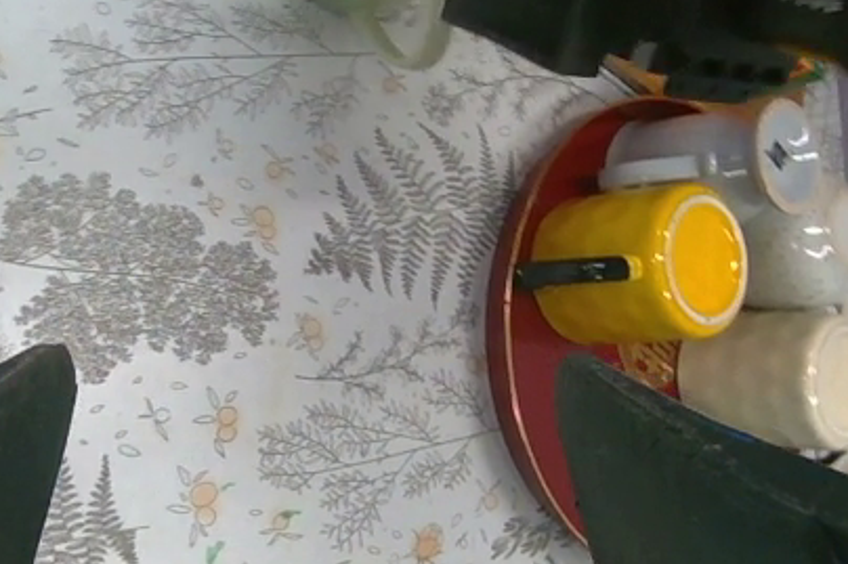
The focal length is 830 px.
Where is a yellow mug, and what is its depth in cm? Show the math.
Location: (632, 263)
Opposite edges: (514, 273), (747, 256)
Size in the image = √((747 − 514)² + (273 − 256)²) = 234 px
Physical size ≈ 12.8 cm
Distance = focal length × physical size / size in the image = 830 × 12.8 / 234 = 45.4 cm
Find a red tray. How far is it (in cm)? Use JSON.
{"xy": [525, 351], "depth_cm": 47.5}
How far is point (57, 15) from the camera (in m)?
0.355
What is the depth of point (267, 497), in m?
0.389
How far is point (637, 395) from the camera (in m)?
0.117
